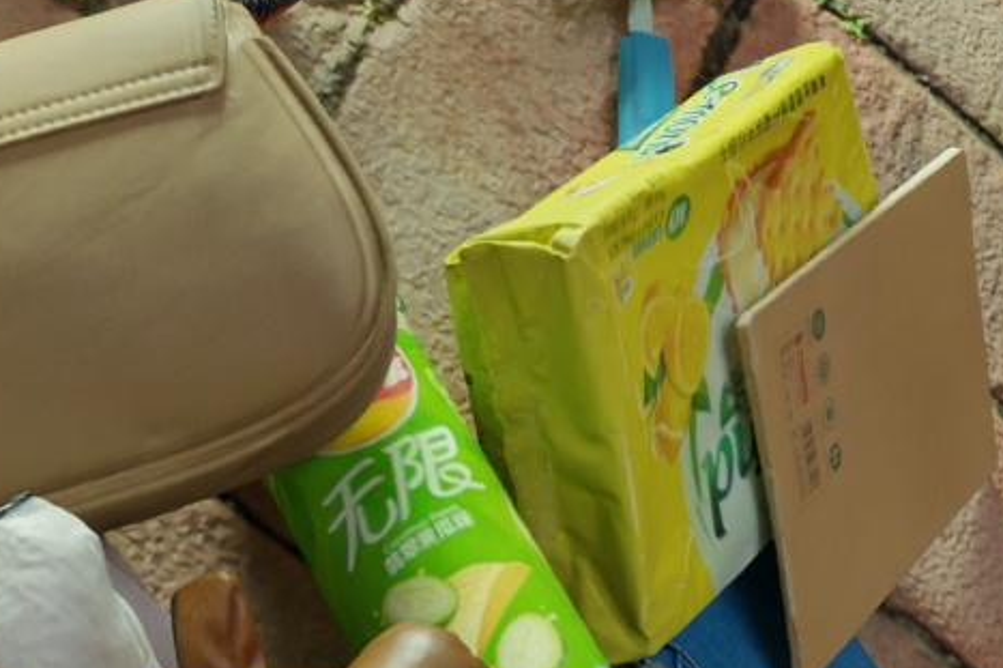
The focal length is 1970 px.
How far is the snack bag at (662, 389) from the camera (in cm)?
72.0
